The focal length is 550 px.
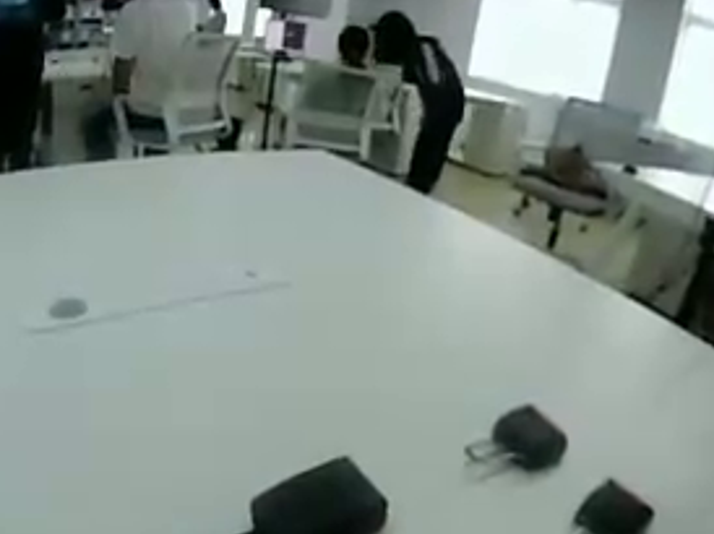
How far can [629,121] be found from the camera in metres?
2.904

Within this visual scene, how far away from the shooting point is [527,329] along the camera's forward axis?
23.70 inches

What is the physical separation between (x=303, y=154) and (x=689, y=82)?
412.7 cm

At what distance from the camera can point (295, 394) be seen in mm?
434

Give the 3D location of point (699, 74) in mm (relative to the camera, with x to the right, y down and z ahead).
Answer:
(2829, -1660, 3755)

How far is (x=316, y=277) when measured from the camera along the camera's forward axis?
2.107ft

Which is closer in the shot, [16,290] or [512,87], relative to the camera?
[16,290]

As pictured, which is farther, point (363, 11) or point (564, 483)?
point (363, 11)

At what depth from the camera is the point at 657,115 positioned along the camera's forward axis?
4.133 m

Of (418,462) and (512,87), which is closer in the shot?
(418,462)

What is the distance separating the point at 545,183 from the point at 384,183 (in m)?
1.813

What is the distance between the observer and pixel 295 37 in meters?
3.727

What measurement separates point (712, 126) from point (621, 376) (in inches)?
169.08

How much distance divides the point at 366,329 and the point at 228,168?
588 mm

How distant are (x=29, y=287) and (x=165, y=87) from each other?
2.163m

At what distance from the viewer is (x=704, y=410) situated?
0.494 meters

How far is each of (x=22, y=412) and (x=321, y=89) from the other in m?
2.894

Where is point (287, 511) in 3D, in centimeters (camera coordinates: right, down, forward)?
(-4.0, 14.0, 29.2)

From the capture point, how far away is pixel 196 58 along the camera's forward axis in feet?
7.880

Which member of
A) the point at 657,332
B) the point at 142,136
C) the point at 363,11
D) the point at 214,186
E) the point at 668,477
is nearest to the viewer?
the point at 668,477

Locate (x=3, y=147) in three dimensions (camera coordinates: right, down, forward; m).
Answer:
(-1.638, -0.586, 2.148)

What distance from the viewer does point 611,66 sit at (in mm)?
4399

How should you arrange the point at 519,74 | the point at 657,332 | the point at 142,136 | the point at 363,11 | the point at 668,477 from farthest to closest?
the point at 363,11
the point at 519,74
the point at 142,136
the point at 657,332
the point at 668,477
